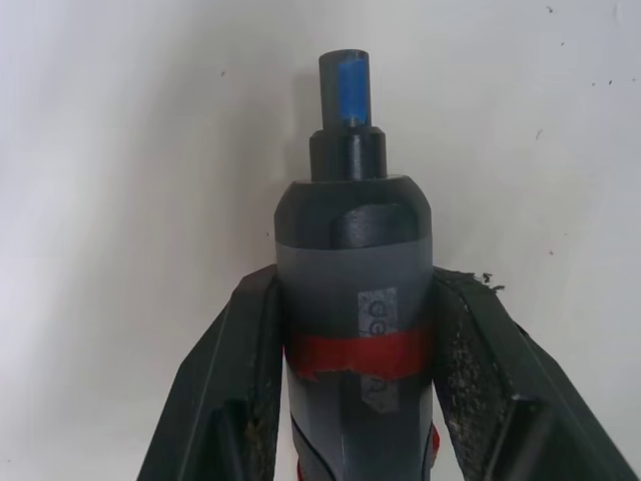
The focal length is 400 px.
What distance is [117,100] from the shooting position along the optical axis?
0.323 ft

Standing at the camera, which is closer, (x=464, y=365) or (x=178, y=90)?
(x=464, y=365)

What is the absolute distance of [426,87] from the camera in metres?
0.099

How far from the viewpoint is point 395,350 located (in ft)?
0.253

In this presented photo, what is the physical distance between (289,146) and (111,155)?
0.046 meters

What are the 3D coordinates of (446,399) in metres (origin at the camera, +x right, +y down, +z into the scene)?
(0.025, 0.031, 0.079)

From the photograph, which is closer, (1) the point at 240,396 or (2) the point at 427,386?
(1) the point at 240,396

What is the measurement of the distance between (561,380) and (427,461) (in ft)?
0.137

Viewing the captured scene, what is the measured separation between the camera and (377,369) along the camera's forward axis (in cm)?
7.7

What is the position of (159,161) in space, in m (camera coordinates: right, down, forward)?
(-0.042, -0.022, 0.102)

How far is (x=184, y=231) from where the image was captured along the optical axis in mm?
105

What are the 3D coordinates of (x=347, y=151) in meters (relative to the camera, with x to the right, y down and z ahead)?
(0.005, -0.019, 0.079)

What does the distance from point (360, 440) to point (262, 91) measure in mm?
84

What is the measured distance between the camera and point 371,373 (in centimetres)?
7.7

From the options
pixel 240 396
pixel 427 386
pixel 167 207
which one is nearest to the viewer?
pixel 240 396

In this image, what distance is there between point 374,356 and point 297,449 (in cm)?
3.4

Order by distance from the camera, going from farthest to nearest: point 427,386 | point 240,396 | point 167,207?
point 167,207
point 427,386
point 240,396

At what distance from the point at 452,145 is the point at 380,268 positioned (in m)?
0.047

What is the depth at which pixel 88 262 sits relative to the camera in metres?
0.106

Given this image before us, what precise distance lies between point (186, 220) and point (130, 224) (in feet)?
0.050

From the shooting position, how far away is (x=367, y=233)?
0.244 ft

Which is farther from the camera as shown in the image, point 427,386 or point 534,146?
point 534,146

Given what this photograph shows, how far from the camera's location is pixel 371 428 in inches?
3.11
